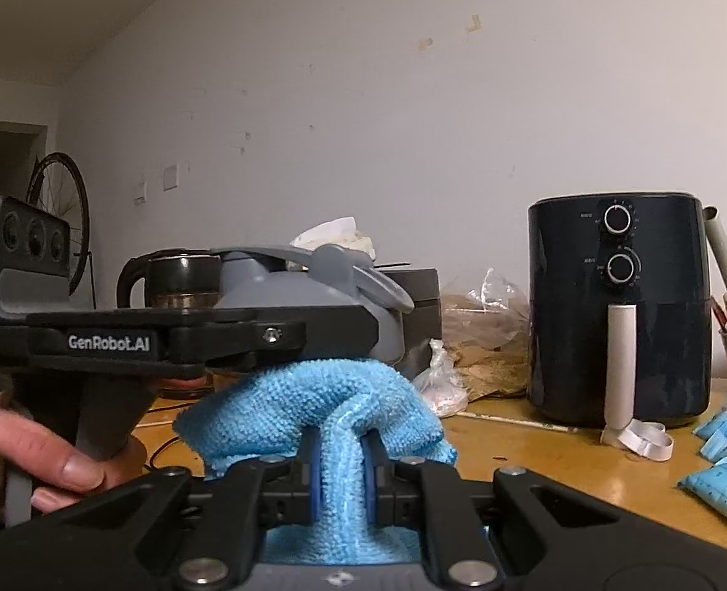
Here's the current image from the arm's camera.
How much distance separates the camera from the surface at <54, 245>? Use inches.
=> Around 8.1 in.
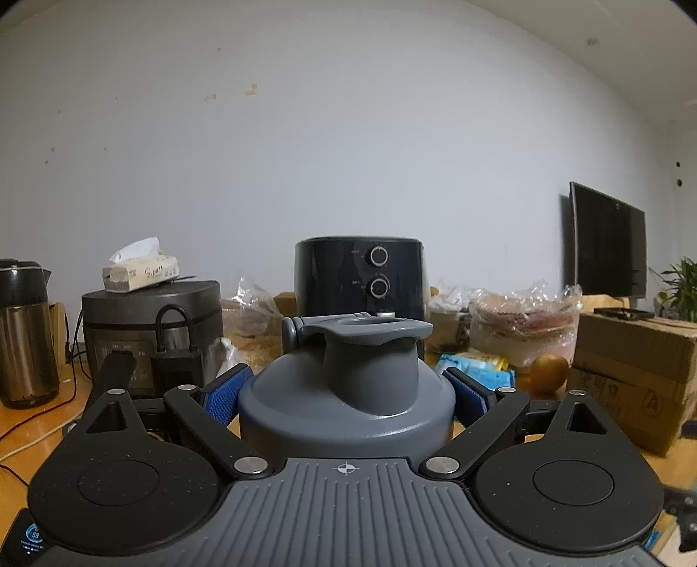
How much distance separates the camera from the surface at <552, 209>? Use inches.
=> Around 50.3 in.
